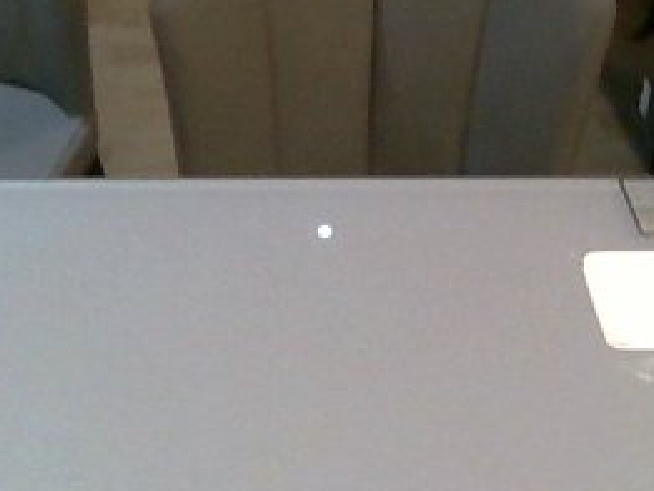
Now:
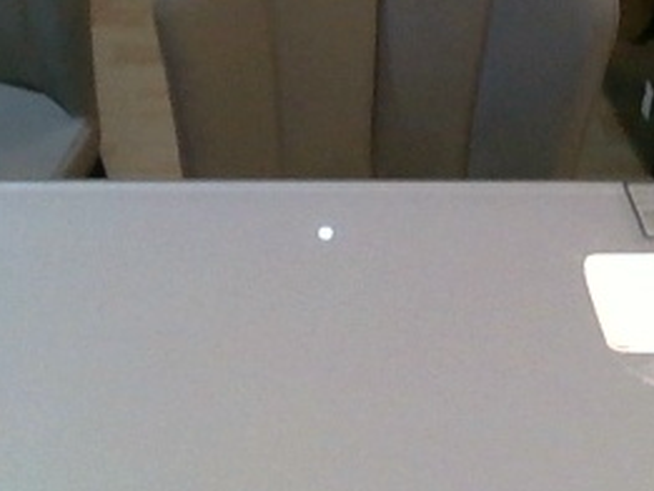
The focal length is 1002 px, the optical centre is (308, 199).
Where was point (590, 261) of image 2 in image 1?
[588, 258]
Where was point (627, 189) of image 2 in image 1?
[623, 185]
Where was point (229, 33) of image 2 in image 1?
[225, 31]
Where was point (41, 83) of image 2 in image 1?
[38, 82]
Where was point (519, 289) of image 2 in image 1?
[515, 286]
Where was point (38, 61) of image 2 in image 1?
[35, 60]
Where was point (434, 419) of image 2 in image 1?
[430, 416]
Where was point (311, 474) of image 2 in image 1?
[307, 471]
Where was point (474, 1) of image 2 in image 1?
out of view
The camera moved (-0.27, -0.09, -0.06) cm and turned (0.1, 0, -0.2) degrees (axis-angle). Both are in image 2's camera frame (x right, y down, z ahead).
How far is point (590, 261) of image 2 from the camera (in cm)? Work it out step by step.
Same point in image 1: (588, 258)
Lens distortion: small
Corrected for the turn = (588, 258) rotated by (-0.1, 0, 0.2) degrees = (588, 261)
Shift in x = 588 - 590 = -2 px, too small to triangulate
Estimated depth: about 71.4 cm
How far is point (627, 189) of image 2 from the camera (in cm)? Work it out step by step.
Same point in image 1: (623, 185)
Lens distortion: small
Corrected for the turn = (623, 185) rotated by (-0.1, 0, 0.2) degrees = (623, 188)
Shift in x = 623 - 627 = -4 px, too small to triangulate
Estimated depth: about 78.5 cm
